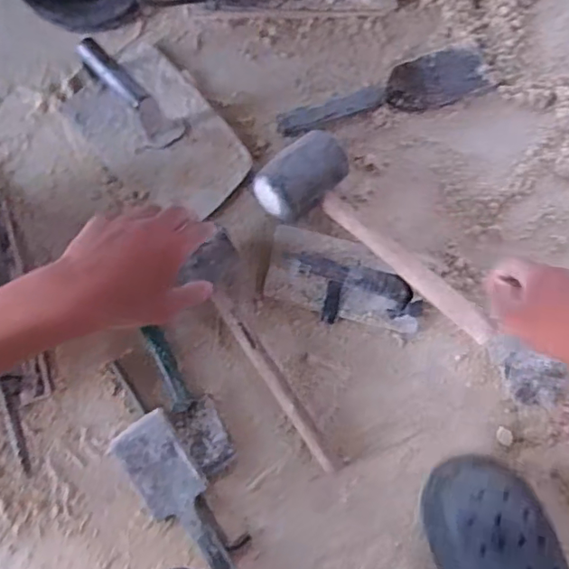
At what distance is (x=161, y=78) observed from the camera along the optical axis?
65.4 centimetres

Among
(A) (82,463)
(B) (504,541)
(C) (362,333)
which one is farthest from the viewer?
(C) (362,333)

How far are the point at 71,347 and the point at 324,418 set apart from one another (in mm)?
284

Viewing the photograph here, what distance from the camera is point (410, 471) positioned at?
589 mm

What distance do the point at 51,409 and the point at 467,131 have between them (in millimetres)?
574

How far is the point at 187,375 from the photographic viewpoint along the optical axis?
1.896 feet

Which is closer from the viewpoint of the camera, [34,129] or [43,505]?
[43,505]

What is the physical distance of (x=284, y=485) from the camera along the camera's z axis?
57.1 centimetres

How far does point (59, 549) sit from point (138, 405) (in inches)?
6.08

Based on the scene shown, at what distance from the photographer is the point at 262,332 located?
0.597 meters

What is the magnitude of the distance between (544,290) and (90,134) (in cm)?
52.8

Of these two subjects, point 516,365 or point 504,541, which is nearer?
point 504,541

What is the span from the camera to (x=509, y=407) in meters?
0.604

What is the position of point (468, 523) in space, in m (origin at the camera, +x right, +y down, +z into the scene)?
(0.173, 0.225, 0.512)

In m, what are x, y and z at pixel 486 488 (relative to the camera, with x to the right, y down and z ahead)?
(0.193, 0.194, 0.518)

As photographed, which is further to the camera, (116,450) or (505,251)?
(505,251)

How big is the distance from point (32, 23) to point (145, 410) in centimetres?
51.6

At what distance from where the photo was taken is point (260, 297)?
0.610 metres

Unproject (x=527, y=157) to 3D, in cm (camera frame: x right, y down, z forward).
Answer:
(29.4, -15.4, 65.0)

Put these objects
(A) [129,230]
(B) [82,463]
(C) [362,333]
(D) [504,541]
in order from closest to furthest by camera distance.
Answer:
(A) [129,230]
(D) [504,541]
(B) [82,463]
(C) [362,333]

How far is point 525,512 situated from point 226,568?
11.46 inches

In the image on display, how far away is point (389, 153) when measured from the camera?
64.6 cm

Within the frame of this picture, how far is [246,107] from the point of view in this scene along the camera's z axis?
65.5cm
